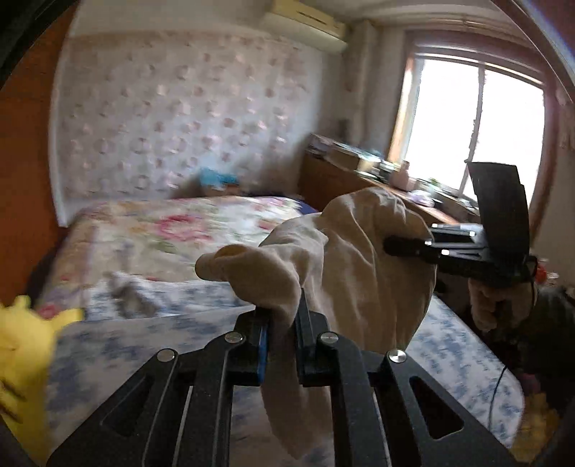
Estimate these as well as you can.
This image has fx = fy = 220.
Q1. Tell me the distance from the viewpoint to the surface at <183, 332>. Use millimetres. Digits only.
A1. 243

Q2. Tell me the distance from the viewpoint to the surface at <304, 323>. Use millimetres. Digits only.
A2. 87

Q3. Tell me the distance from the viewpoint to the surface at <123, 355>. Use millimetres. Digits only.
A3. 185

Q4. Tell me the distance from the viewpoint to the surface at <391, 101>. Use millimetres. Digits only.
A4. 1522

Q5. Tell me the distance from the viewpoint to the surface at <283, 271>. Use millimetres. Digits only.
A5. 93

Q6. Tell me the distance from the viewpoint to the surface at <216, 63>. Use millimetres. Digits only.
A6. 1306

